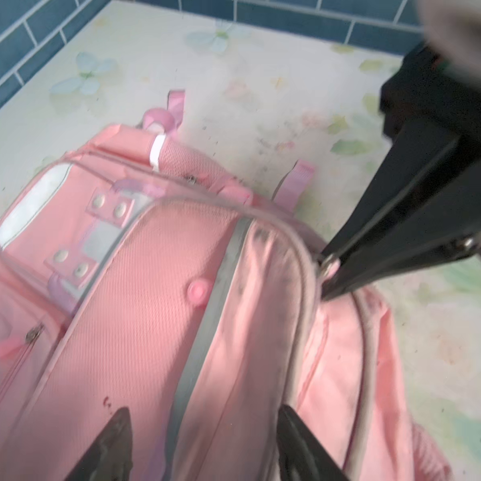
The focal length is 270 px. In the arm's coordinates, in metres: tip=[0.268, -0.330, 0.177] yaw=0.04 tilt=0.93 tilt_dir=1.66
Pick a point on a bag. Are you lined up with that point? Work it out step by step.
Bag: at (136, 291)
Going straight down, the gripper lands at: (205, 413)
Gap right in the image ≈ -0.044 m
Gap up in the image ≈ 0.064 m
Image right, in the arm's axes = (cos(yaw), sin(yaw)) = (cos(0.04), sin(0.04)) = (0.999, 0.040)
Image up, in the arm's axes = (-sin(yaw), cos(yaw)) = (-0.040, 0.999)
Move = gap right * image right + gap up * image up = -0.044 * (0.999, 0.040) + 0.064 * (-0.040, 0.999) = (-0.047, 0.062) m
Target = tip + move = (0.268, -0.330) + (-0.047, 0.062) = (0.221, -0.268) m
Distance to move = sqrt((-0.047)^2 + 0.062^2) = 0.078 m
Lined up (within 0.02 m)? 0.078 >= 0.02, so no
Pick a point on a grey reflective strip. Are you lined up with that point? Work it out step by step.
Grey reflective strip: at (208, 326)
Going straight down, the gripper lands at: (205, 413)
Gap right in the image ≈ 0.002 m
Gap up in the image ≈ 0.036 m
Image right, in the arm's axes = (cos(yaw), sin(yaw)) = (cos(0.04), sin(0.04)) = (0.999, 0.040)
Image up, in the arm's axes = (-sin(yaw), cos(yaw)) = (-0.040, 0.999)
Move = gap right * image right + gap up * image up = 0.002 * (0.999, 0.040) + 0.036 * (-0.040, 0.999) = (0.001, 0.036) m
Target = tip + move = (0.268, -0.330) + (0.001, 0.036) = (0.269, -0.294) m
Distance to move = sqrt(0.001^2 + 0.036^2) = 0.036 m
Lined up (within 0.02 m)? 0.036 >= 0.02, so no
